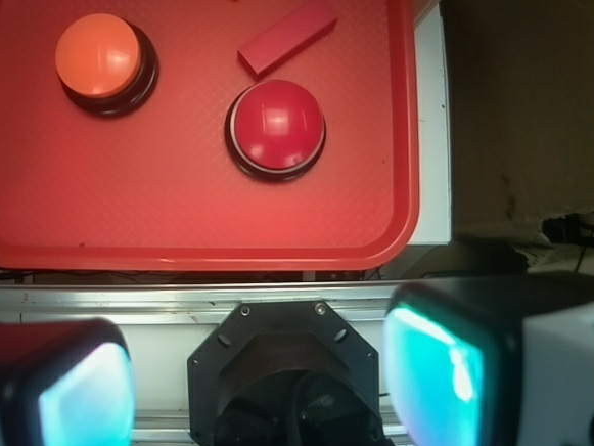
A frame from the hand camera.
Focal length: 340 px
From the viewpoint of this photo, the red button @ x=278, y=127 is 27 centimeters away.
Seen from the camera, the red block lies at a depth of 29 centimeters.
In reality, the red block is 3 centimeters wide.
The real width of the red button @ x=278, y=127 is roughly 8 centimeters.
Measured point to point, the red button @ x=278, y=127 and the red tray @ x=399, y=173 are 12 centimeters apart.
